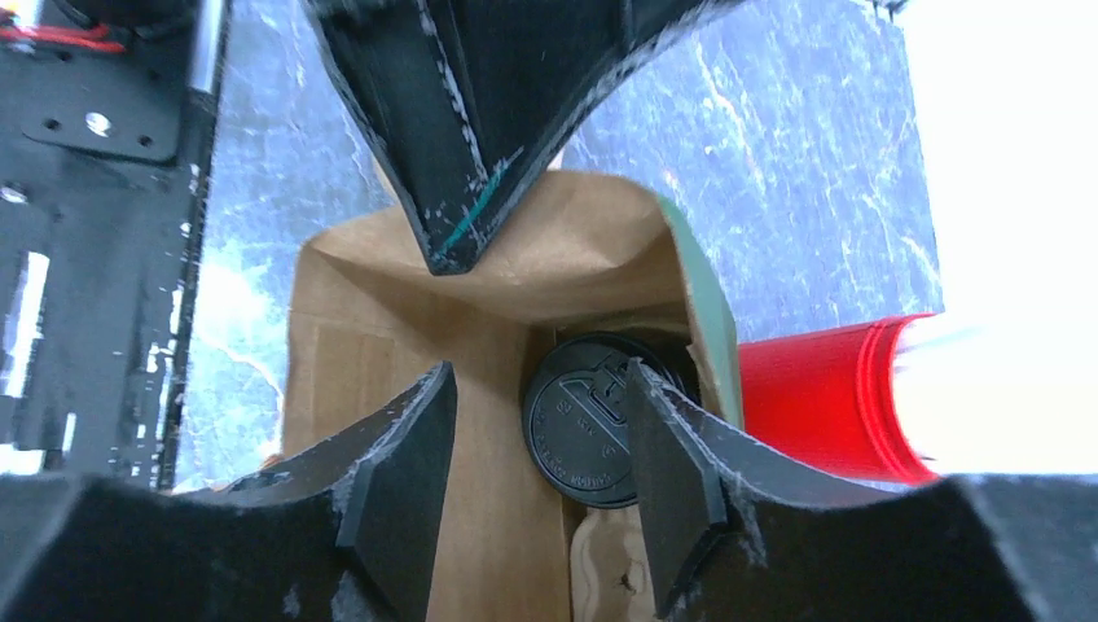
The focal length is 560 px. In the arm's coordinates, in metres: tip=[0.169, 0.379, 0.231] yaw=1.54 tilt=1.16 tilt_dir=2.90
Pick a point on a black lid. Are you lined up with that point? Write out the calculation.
Black lid: pixel (574, 417)
Spot straight below the gripper: (391, 413)
Offset right in the picture ≈ 0.076 m
Offset up in the picture ≈ -0.005 m
Picture right, in the arm's axes = (cos(yaw), sin(yaw)) = (cos(1.54), sin(1.54)) = (0.031, 1.000)
Picture up, in the arm's axes = (-sin(yaw), cos(yaw)) = (-1.000, 0.031)
Move = offset right · picture right + offset up · picture up = 0.076 · (0.031, 1.000) + (-0.005) · (-1.000, 0.031) = (0.007, 0.076) m
Target = tip + move = (0.169, 0.379) + (0.007, 0.076) = (0.176, 0.455) m
Length of the move = √(0.007² + 0.076²) = 0.076 m
Lined up (within 0.02 m)? 0.076 ≥ 0.02, so no
